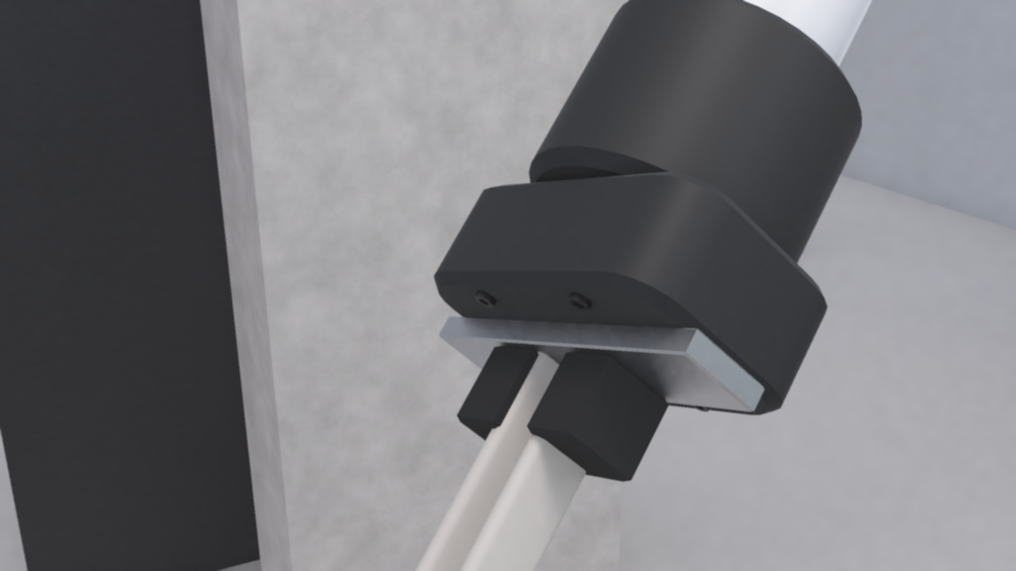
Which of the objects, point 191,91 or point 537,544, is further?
point 191,91

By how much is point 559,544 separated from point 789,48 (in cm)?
171.9

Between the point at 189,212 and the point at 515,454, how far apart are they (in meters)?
1.718

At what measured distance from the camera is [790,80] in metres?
0.312

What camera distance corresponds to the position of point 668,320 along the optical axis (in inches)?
11.21

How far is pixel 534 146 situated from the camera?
5.657 ft

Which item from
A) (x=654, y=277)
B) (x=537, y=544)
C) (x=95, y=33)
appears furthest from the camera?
(x=95, y=33)

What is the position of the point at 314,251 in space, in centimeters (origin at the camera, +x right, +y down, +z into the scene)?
(-21.8, -3.8, 166.3)

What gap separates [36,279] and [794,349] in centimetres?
176.0

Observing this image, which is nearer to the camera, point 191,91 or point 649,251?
point 649,251

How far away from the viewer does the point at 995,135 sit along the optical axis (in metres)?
3.281

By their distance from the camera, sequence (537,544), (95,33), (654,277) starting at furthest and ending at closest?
(95,33) → (537,544) → (654,277)

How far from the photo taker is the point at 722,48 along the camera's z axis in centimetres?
31.2

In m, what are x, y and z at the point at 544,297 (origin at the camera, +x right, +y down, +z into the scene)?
(0.008, 0.003, 0.308)

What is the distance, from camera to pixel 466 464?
6.129 ft

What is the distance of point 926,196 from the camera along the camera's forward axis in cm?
346.7

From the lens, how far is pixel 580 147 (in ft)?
1.021

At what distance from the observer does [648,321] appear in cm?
29.0

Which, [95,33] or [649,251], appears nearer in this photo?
[649,251]

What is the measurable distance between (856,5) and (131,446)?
1864 mm

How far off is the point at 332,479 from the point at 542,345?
151.2 centimetres

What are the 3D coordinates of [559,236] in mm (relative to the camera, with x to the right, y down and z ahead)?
(11, -10, 305)

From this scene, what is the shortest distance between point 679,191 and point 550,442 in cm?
5.8
